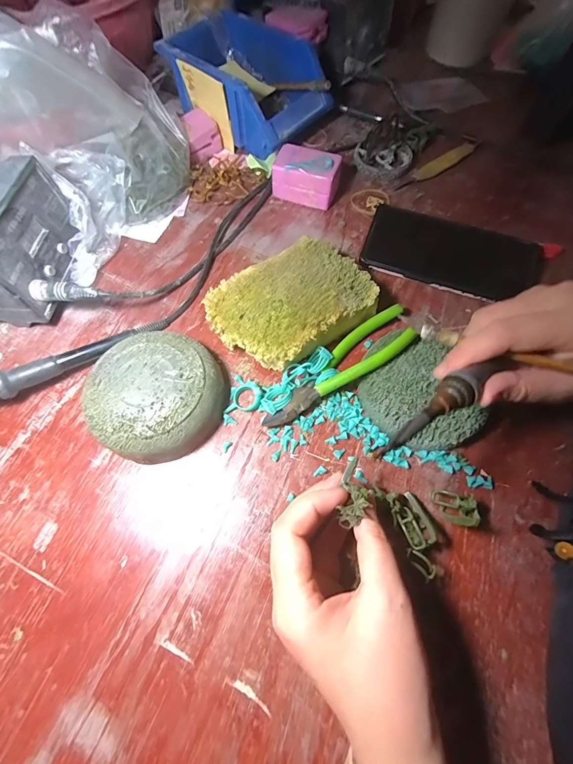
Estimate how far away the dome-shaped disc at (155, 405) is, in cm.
26.9
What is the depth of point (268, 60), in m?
0.376
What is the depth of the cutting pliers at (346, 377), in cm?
28.7
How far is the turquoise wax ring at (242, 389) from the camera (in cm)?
28.4
